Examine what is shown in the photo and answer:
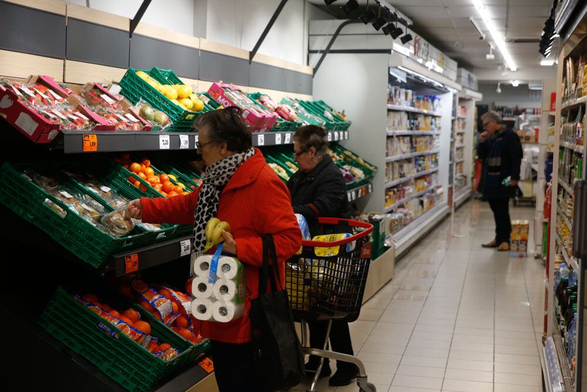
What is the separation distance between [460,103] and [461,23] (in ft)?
22.4

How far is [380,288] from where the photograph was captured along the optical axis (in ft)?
22.4

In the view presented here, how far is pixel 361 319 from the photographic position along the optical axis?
227 inches

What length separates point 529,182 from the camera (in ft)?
50.1

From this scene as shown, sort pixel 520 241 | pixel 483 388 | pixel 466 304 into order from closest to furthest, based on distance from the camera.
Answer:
pixel 483 388
pixel 466 304
pixel 520 241

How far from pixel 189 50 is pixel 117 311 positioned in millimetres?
2411

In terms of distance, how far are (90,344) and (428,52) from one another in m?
8.37

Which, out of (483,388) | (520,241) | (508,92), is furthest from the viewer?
(508,92)

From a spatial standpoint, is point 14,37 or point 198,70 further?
point 198,70

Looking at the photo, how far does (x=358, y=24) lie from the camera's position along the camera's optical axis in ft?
25.3

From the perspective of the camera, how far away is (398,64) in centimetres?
756

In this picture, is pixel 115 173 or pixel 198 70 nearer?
pixel 115 173

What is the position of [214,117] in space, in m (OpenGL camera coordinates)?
(-0.31, 0.31, -2.57)

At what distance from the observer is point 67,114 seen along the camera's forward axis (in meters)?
2.99

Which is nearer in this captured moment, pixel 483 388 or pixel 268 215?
pixel 268 215

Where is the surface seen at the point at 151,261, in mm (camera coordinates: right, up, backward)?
(-687, -316, -3137)

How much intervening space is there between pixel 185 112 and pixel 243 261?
151cm

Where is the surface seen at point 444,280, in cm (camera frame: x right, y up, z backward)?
(171, -96, -737)

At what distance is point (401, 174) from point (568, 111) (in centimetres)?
496

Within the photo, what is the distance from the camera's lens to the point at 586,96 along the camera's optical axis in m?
3.05

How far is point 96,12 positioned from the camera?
3830mm

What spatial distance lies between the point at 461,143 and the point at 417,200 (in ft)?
21.4

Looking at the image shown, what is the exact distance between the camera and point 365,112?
7801 millimetres
